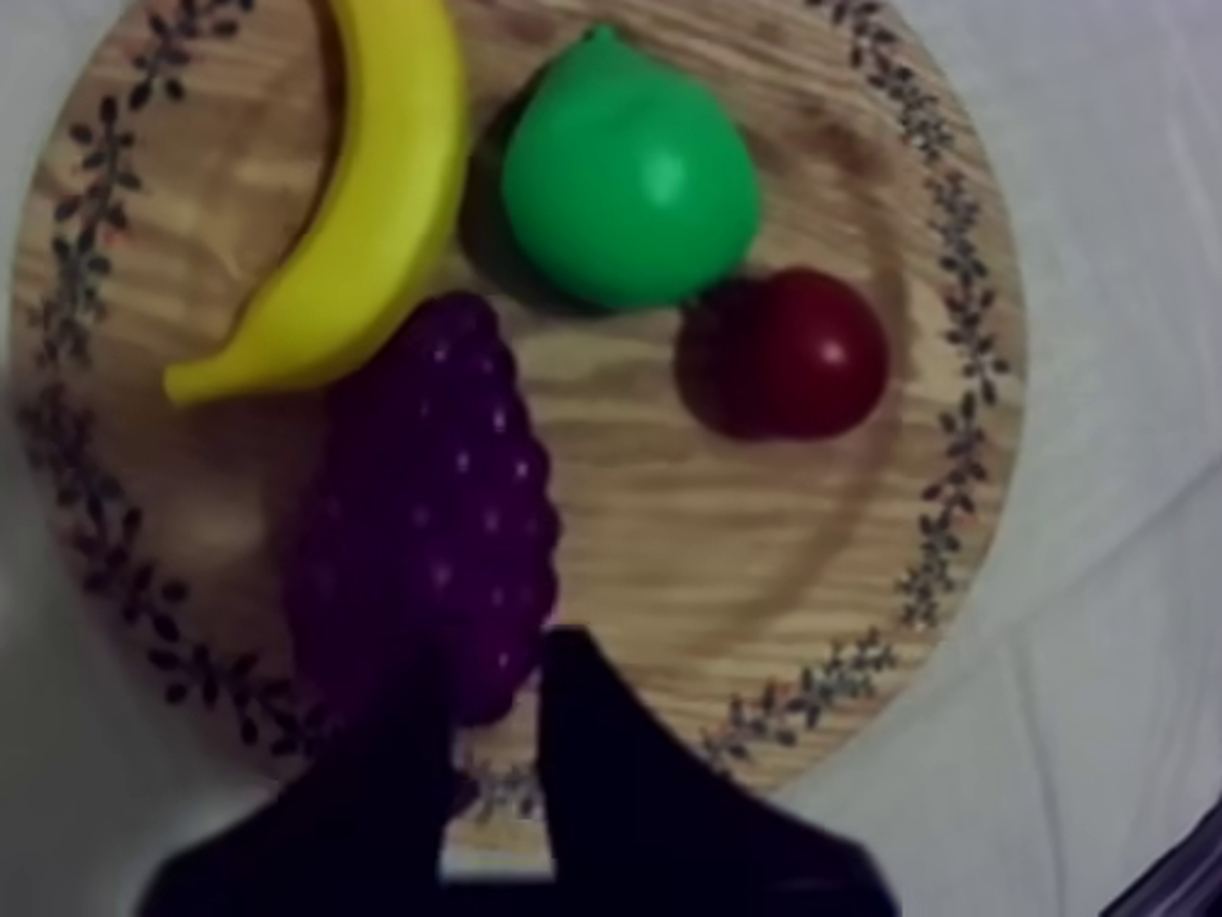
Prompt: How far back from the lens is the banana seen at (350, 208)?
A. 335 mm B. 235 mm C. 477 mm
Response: B.

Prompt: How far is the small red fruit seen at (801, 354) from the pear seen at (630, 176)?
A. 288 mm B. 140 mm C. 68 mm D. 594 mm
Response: C.

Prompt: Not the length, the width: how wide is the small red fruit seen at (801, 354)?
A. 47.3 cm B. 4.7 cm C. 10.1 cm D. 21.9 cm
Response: B.

